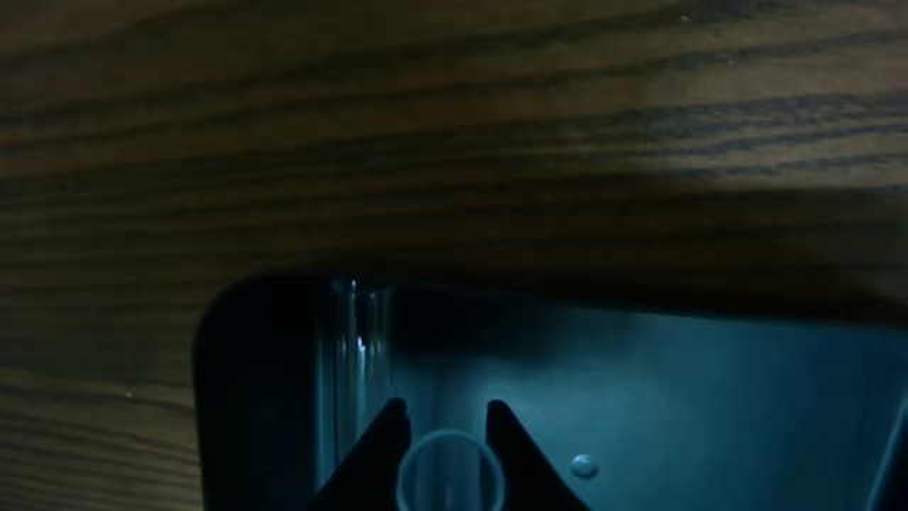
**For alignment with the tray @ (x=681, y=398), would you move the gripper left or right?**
right

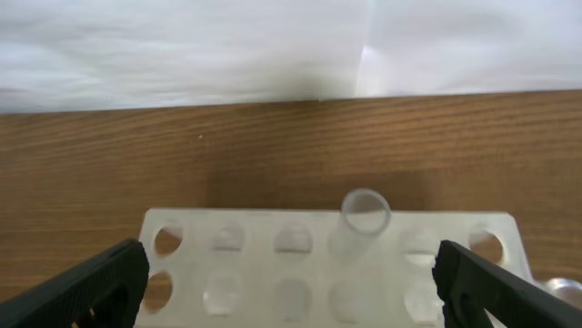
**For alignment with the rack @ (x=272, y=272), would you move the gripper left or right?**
left

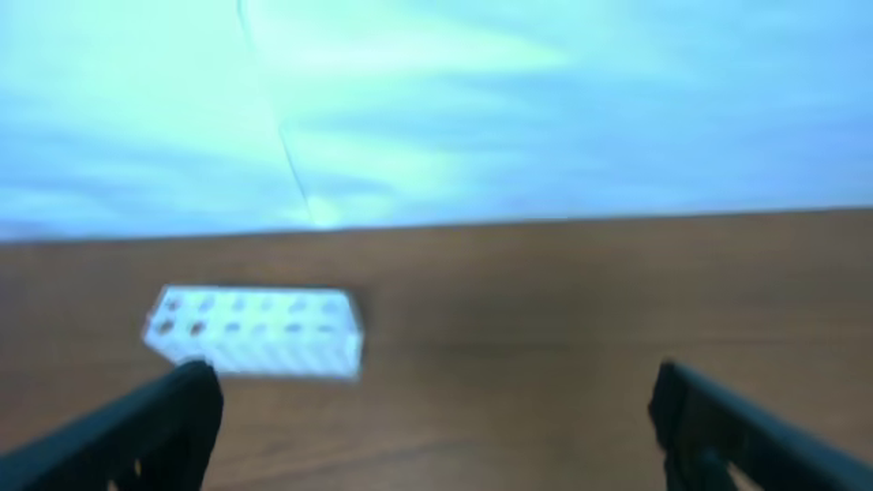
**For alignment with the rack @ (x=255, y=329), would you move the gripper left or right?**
left

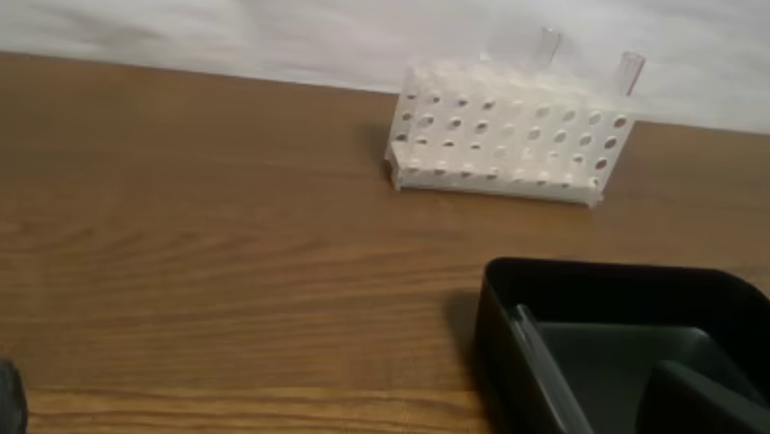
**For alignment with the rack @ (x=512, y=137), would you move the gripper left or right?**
right

